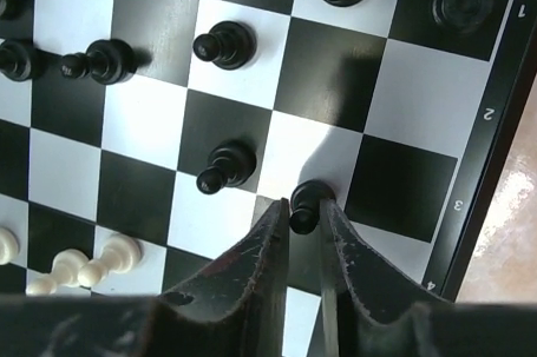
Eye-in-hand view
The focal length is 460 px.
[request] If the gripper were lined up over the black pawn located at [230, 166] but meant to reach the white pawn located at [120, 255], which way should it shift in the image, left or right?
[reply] Left.
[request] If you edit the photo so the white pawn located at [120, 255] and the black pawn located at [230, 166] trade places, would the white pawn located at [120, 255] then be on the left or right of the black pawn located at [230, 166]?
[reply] Right.
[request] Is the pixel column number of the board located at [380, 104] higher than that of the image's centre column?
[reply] Yes.
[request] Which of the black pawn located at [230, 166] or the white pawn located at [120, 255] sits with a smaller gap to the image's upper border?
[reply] The black pawn.
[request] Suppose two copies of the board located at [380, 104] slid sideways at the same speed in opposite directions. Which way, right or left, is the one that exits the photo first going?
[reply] Right.
